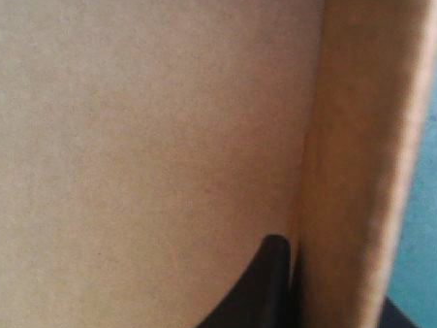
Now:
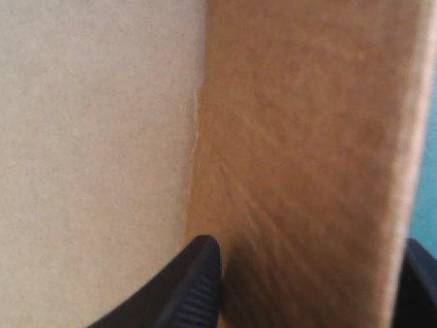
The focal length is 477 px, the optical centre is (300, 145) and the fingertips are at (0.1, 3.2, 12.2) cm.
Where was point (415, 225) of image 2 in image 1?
[433, 317]
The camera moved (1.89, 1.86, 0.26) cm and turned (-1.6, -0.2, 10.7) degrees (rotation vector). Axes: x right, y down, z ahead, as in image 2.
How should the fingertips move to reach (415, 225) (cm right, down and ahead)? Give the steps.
Match in image 1: (433, 317)
Lens distortion: small
Corrected for the turn = (433, 317) rotated by (1.6, 0.2, -10.7) degrees = (462, 275)
Parallax in y = 275 - 225 = 50 px
Pixels from centre = 275 - 145 = 130 px
Depth = (focal length · move down - pixels from centre · move ahead) / parallax = (477 · 1.86 - 130 · 0.26) / 50 = (887.22 - 33.8) / 50 = 853.42 / 50 = 17.1 cm
Right of the camera = (x - centre x) · depth / focal length = (415 - 300) · 17.1 / 477 = 4.1 cm
Down from the camera = (y - centre y) · depth / focal length = (225 - 145) · 17.1 / 477 = 2.9 cm
From the fingertips = (right, down, depth) - fingertips = (4.1, 2.9, 17.1) - (0.1, 3.2, 12.2) = (4.0, -0.3, 4.9) cm
Would closing now pinch that exact spot? no
